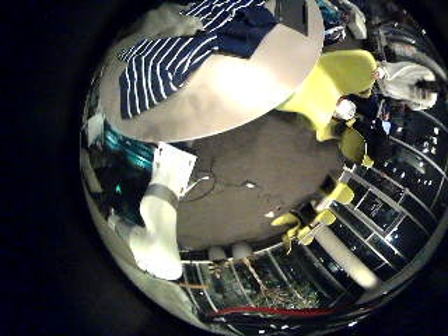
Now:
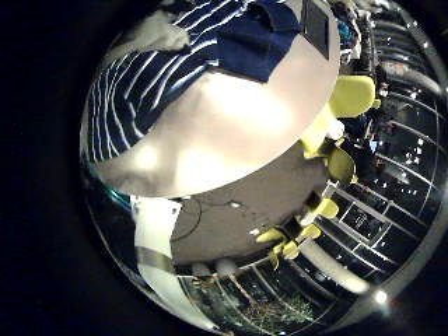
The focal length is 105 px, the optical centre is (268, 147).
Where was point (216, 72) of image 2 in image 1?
[217, 54]
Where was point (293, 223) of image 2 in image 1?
[308, 208]
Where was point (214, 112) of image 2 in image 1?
[219, 79]
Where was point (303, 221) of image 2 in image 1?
[318, 207]
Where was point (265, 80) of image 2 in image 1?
[248, 57]
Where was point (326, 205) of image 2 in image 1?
[342, 190]
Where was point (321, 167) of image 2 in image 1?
[337, 152]
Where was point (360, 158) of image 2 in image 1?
[372, 137]
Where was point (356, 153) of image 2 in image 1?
[369, 133]
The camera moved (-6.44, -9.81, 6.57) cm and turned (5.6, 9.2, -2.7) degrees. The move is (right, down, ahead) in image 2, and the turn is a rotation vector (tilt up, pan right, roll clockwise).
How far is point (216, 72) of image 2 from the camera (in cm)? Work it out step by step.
In image 1: (217, 54)
Lens distortion: too large to triangulate
Depth by eye: about 11.3 cm
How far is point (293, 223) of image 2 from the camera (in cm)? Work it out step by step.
In image 1: (308, 208)
Lens distortion: too large to triangulate
Depth by eye: about 238.2 cm
